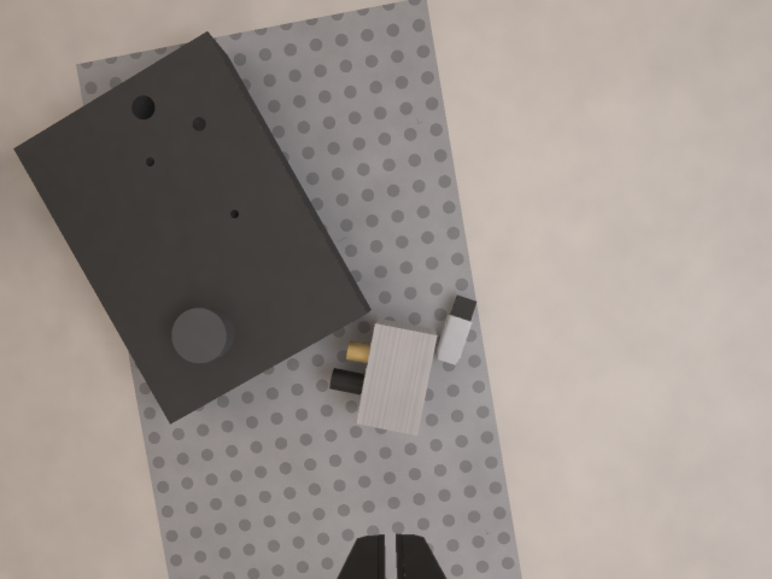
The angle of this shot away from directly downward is 3 degrees.
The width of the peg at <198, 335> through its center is 33 millimeters.
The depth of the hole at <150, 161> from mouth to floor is 8 millimeters.
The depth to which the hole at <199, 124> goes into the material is 7 millimeters.
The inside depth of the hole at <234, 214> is 8 millimeters.
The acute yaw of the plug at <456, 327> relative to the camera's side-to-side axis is 72 degrees.
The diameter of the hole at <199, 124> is 9 millimeters.
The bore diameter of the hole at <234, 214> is 5 millimeters.
